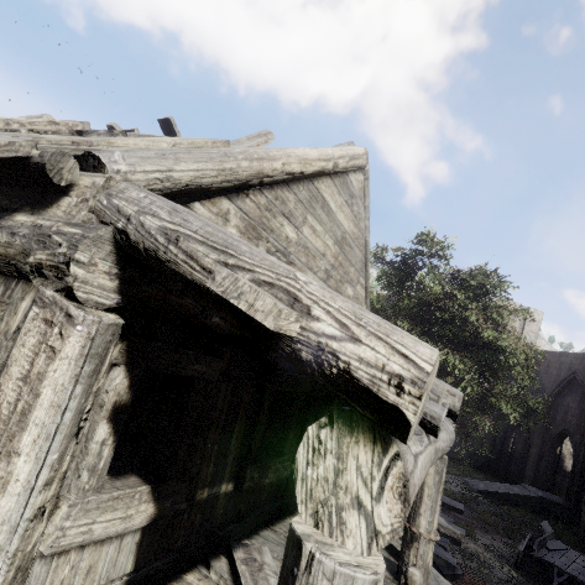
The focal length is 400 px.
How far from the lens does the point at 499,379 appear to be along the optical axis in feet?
54.9

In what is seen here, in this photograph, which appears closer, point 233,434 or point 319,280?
point 233,434

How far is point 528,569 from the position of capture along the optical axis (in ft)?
42.6

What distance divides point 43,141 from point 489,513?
70.8 ft

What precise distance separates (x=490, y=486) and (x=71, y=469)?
25.7 m

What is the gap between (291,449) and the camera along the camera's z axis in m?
6.22

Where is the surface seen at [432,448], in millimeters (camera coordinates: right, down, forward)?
(1207, 1330, 3358)

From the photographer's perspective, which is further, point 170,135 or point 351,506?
point 170,135

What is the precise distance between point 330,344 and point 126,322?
192cm

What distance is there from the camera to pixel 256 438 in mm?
5115

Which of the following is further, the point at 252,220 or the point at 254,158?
the point at 252,220

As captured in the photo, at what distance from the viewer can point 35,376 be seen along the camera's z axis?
2.34 m

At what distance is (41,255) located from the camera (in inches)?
103

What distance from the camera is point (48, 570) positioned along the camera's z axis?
2.88 meters

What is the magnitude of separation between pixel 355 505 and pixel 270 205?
150 inches

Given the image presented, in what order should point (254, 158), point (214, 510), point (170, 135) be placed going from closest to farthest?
1. point (254, 158)
2. point (214, 510)
3. point (170, 135)

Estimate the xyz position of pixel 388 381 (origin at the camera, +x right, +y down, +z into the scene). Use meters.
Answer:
(0.42, 0.38, 1.69)

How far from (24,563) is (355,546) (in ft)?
6.25

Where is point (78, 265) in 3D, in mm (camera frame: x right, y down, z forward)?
(-1293, -171, 2505)

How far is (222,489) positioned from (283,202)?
3527 millimetres

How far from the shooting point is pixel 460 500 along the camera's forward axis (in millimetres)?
18967

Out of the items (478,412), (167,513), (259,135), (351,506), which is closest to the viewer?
(351,506)

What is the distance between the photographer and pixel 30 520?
2.32 meters
